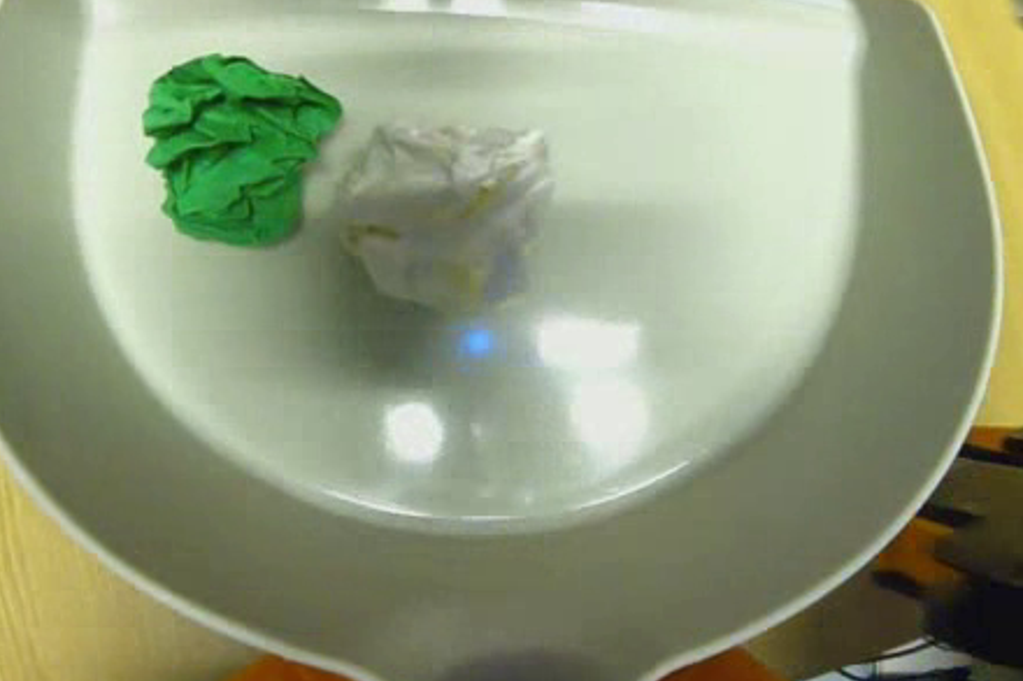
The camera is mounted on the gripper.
Q: Using pixel coordinates with the origin at the top-left corner, does the white crumpled paper ball located at 445,210 have a larger x value than the green crumpled paper ball located at 240,145? Answer in JSON.
A: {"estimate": "yes"}
Q: Taking the top-left corner as the origin, which would have the minimum y pixel coordinate, the white crumpled paper ball located at 445,210 or the grey dustpan? Answer in JSON.
A: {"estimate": "the white crumpled paper ball"}
Q: If a sideways scanning beam hits the white crumpled paper ball located at 445,210 after the grey dustpan, is it travelling toward the right or left? Answer in JSON.
A: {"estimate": "right"}
Q: If columns are counted from the image's right edge, is the green crumpled paper ball located at 240,145's column number minus the grey dustpan's negative or positive? Answer in JSON.
A: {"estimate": "negative"}
Q: Picture a shutter sliding up over the image from the bottom. Which gets covered first: the grey dustpan or the white crumpled paper ball located at 445,210? Answer in JSON.
A: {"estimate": "the grey dustpan"}
